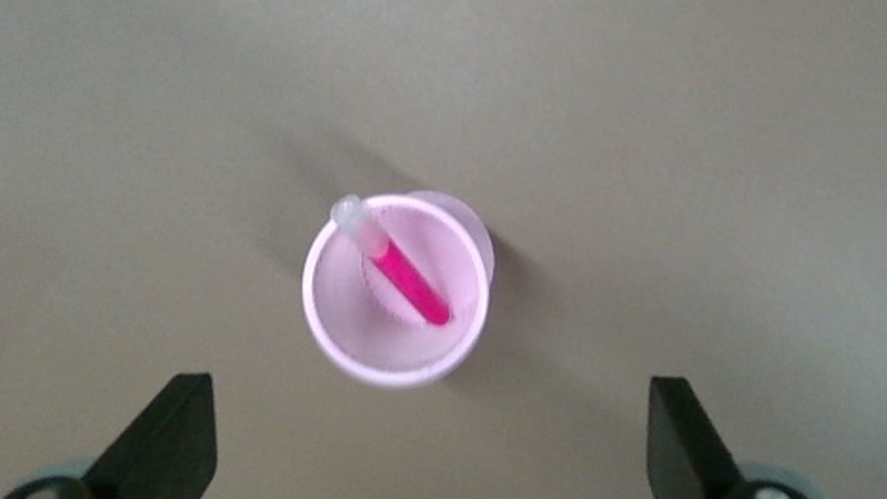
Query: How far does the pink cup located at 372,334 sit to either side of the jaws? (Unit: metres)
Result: Roughly 0.05 m to the left for the pink cup located at 372,334.
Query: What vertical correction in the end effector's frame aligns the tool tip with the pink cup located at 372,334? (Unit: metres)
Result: The up/down offset of the pink cup located at 372,334 from the tool axis, in the end effector's frame, is 0.06 m down.
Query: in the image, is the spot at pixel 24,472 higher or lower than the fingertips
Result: In the image, the spot at pixel 24,472 appears lower than the fingertips.
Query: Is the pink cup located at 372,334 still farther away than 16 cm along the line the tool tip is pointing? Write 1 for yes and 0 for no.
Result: 1
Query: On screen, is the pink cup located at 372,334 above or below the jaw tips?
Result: The pink cup located at 372,334 appears above the jaw tips in the camera image.
